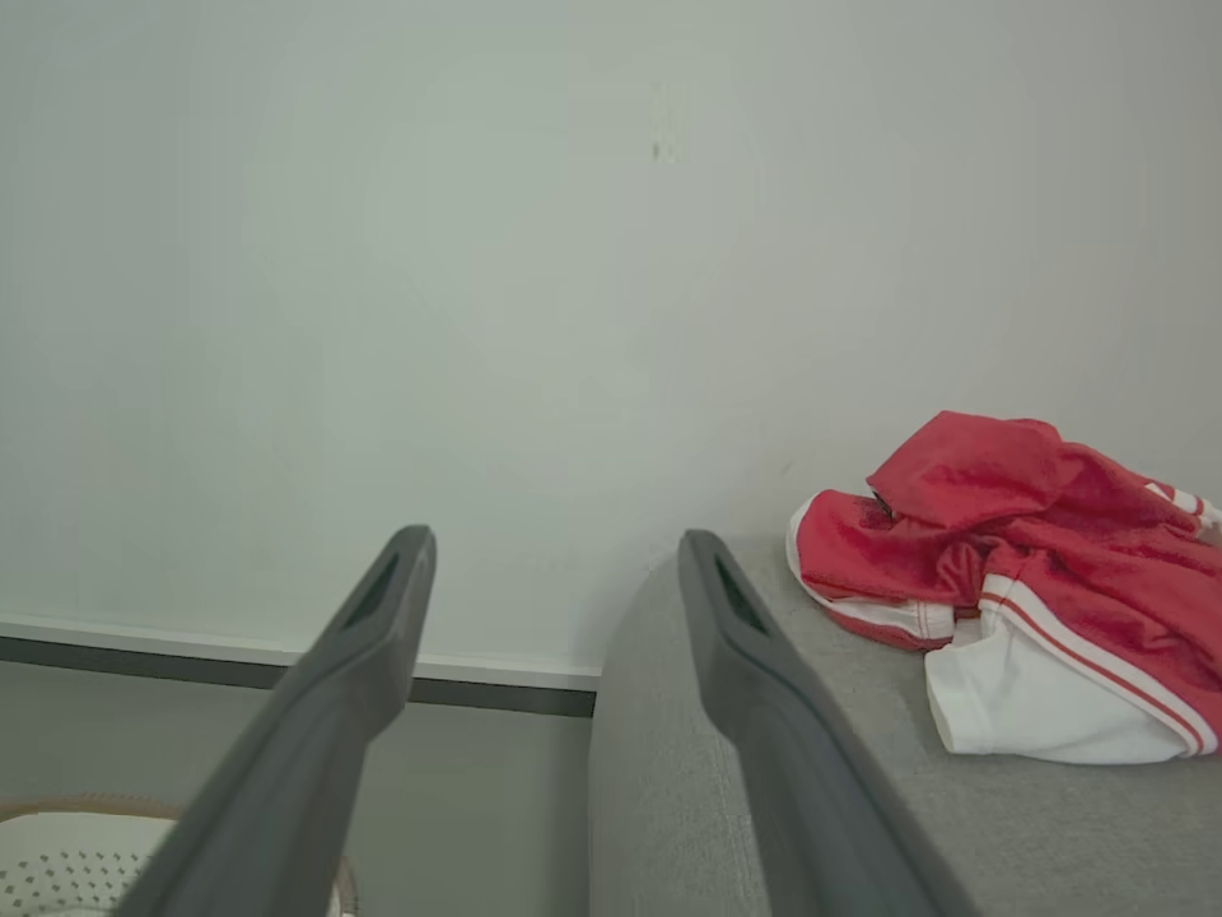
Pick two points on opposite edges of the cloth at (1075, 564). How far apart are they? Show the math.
Real size ≈ 15.0 cm
Edges: (1057, 759), (1086, 446)
Apparent size = √((1086 − 1057)² + (759 − 446)²) = 314 px
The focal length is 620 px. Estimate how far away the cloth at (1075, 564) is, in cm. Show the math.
Distance from the camera = focal length × real size ÷ apparent size = 620 × 15.0 ÷ 314 = 29.6 cm
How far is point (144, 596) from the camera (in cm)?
68.7
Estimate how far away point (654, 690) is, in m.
0.382
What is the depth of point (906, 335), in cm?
53.8
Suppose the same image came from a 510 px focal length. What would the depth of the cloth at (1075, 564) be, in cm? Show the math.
Distance from the camera = focal length × real size ÷ apparent size = 510 × 15.0 ÷ 314 = 24.4 cm
